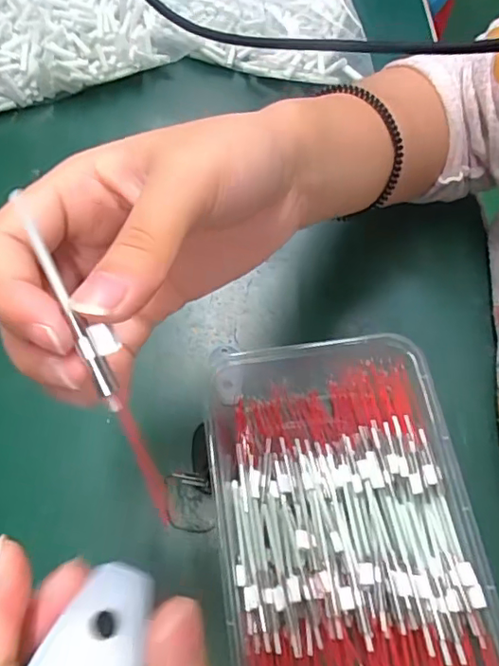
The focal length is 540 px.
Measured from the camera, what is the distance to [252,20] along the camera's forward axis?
38.9 centimetres

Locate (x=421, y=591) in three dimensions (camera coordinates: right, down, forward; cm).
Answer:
(7.2, 10.7, 24.9)

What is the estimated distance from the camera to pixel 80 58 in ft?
1.239

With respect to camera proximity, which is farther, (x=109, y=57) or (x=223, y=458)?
(x=109, y=57)

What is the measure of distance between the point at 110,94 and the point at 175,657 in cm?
38.9

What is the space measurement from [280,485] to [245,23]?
332mm

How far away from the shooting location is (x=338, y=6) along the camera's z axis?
1.288 feet

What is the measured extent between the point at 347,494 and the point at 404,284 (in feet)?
0.457

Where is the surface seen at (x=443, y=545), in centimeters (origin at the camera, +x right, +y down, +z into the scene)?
(8.4, 9.1, 25.7)

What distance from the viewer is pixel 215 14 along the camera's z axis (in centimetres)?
39.3

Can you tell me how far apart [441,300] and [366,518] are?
148mm

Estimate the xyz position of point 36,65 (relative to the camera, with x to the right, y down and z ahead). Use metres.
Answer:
(-0.156, -0.196, 0.366)

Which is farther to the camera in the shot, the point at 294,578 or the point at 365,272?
the point at 365,272

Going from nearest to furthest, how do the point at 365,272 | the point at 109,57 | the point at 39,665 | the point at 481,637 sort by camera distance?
the point at 39,665, the point at 481,637, the point at 365,272, the point at 109,57

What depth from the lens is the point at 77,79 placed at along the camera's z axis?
37.9 centimetres

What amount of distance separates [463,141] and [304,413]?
174mm

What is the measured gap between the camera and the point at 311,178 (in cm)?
19.4

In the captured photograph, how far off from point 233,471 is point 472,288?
187 mm

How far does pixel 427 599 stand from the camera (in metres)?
0.248

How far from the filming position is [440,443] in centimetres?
26.9

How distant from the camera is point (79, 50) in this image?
1.242ft

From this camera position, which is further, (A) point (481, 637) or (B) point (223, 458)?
(B) point (223, 458)

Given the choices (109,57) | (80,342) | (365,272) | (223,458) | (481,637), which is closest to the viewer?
(80,342)
